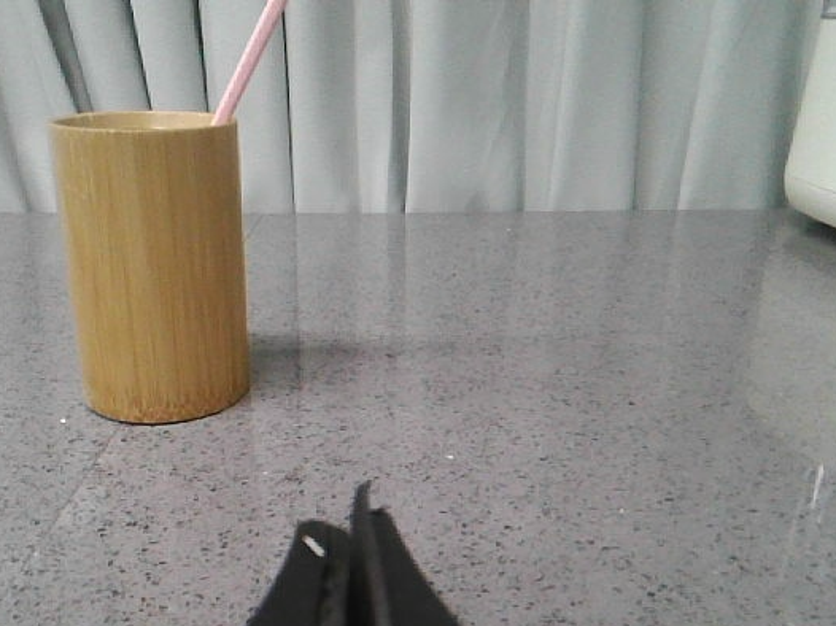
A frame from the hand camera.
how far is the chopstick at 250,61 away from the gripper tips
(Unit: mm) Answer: About 278 mm from the chopstick at 250,61.
